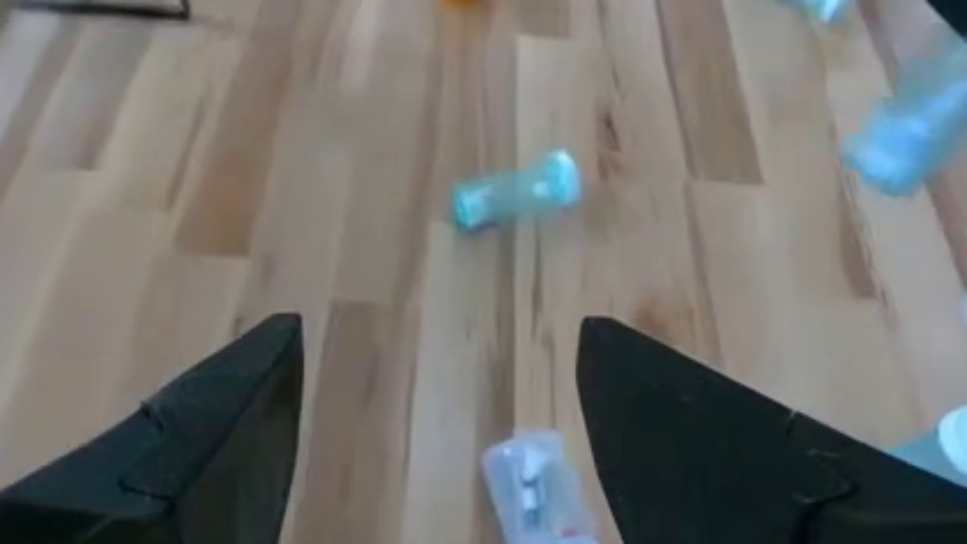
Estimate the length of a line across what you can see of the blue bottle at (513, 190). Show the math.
True size ≈ 6.3 cm
Edges: (455, 205), (577, 174)
Size in the image = √((577 - 455)² + (205 - 174)²) = 126 px
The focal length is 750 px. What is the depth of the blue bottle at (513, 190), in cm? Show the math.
Distance from the camera = focal length · true size / size in the image = 750 · 6.3 / 126 = 37.5 cm
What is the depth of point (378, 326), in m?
0.350
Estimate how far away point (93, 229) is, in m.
0.377
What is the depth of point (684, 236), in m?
0.380
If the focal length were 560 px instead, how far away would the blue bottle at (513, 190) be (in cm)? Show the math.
Distance from the camera = focal length · true size / size in the image = 560 · 6.3 / 126 = 28.0 cm
